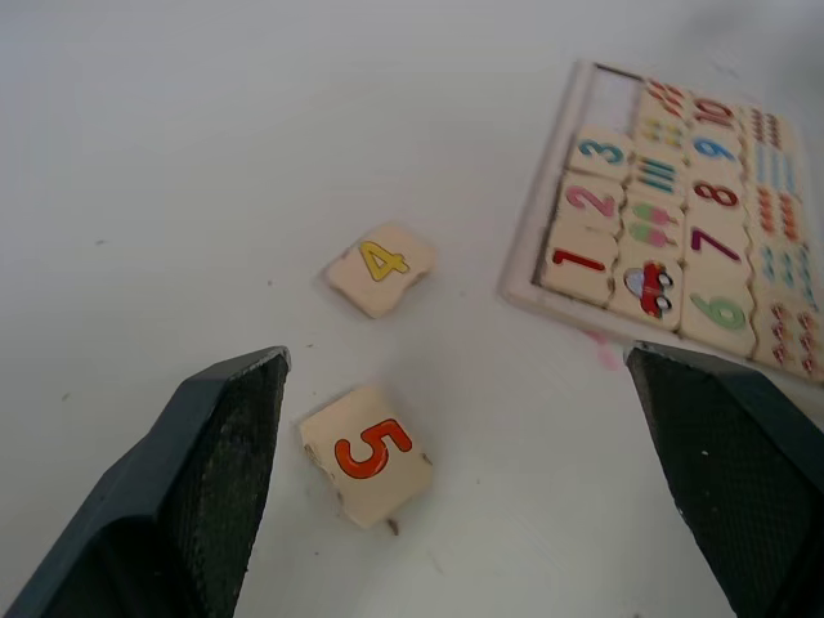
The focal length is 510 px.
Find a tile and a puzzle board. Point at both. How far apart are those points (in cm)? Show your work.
Tile: at (376, 466), depth ≈ 14.1 cm
Puzzle board: at (667, 231), depth ≈ 21.6 cm
Offset in the image plane ≈ 14.2 cm
Depth offset = 21.6 - 14.1 = 7.5 cm
Total distance = √(offset in the image plane² + depth offset²) = √(14.2² + 7.5²) = 16.1 cm
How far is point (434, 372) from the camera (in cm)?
16.5
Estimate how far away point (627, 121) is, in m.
0.265
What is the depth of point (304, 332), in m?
0.168
